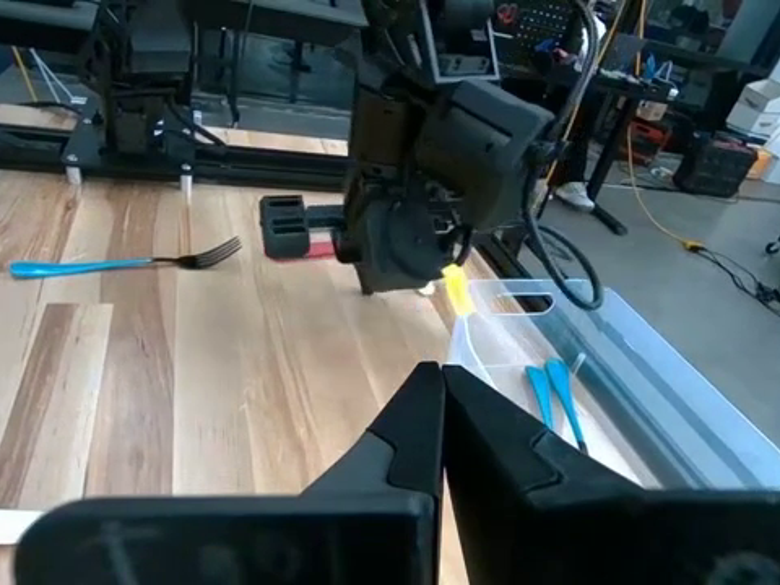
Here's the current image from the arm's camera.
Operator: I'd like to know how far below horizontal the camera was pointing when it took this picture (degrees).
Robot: About 33 degrees.
